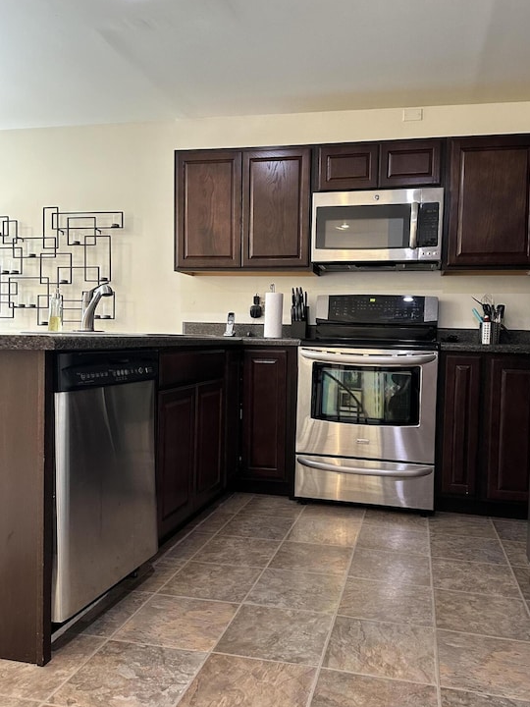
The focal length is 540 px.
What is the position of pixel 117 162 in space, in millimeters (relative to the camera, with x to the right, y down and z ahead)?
(-1062, -1376, 3973)

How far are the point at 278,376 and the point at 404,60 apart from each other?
72.4 inches

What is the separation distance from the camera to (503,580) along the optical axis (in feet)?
6.83

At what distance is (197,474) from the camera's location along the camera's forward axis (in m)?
2.59

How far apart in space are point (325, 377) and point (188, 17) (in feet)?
6.26

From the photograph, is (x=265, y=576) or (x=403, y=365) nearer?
(x=265, y=576)

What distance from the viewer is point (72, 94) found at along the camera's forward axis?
3508 mm

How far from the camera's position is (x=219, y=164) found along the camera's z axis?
11.3 feet

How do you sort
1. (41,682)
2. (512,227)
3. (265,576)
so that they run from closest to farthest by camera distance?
(41,682), (265,576), (512,227)

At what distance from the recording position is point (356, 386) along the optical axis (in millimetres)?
2999

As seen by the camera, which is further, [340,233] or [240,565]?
[340,233]

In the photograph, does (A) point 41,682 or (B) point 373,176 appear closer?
(A) point 41,682

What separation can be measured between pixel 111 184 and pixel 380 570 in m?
3.19

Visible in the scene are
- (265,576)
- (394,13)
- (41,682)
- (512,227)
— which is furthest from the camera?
(512,227)

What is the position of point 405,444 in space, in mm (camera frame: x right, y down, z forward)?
(765, 493, 2923)

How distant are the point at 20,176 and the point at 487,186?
3.29 metres

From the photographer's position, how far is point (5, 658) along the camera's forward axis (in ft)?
5.01

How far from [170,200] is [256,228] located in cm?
83

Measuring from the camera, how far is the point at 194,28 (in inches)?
105

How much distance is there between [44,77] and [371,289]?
2.34 metres

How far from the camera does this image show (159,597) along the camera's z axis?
1915 mm

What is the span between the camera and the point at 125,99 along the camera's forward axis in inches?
140

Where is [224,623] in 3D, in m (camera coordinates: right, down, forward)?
(-0.13, 0.86, 1.74)
